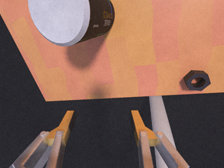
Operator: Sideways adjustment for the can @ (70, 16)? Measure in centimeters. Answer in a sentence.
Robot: The off-center distance of the can @ (70, 16) from the gripper centerline is 2.8 cm to the left.
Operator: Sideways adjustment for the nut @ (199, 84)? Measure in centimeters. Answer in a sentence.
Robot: The off-center distance of the nut @ (199, 84) from the gripper centerline is 17.2 cm to the right.
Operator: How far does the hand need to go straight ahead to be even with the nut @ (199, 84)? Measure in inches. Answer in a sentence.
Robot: The forward offset of the nut @ (199, 84) from the gripper's fingertips along the approach axis is 3.1 in.
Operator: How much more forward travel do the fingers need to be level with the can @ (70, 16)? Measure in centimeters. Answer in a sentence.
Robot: The along-axis distance from the fingertips to the can @ (70, 16) works out to 1.6 cm.
